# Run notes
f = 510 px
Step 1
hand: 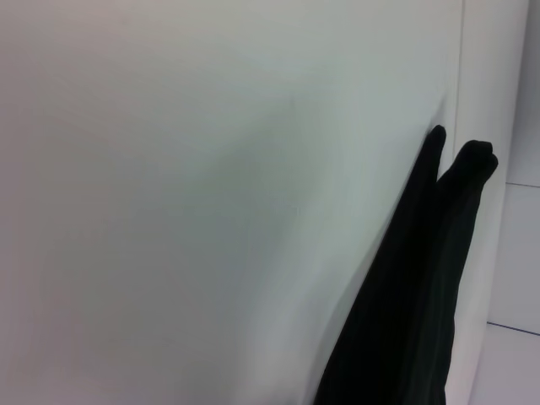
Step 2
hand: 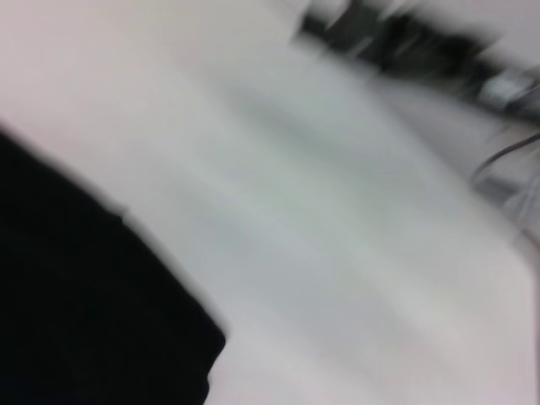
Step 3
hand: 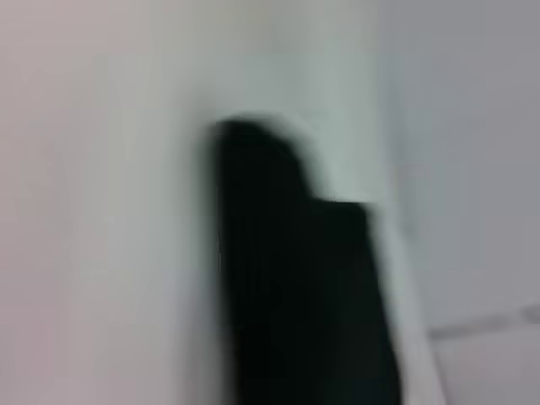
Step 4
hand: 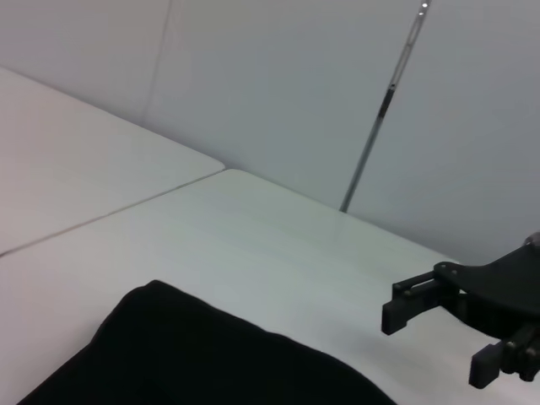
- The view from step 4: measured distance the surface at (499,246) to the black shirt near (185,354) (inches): 23
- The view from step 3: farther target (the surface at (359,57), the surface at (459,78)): surface at (459,78)
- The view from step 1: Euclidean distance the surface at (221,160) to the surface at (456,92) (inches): 12
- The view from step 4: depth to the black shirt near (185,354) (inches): 14
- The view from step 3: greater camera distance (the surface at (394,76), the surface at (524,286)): surface at (394,76)
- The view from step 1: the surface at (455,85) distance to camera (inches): 15
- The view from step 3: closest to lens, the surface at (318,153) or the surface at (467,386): surface at (318,153)
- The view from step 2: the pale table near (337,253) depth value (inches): 18
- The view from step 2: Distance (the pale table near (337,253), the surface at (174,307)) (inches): 7
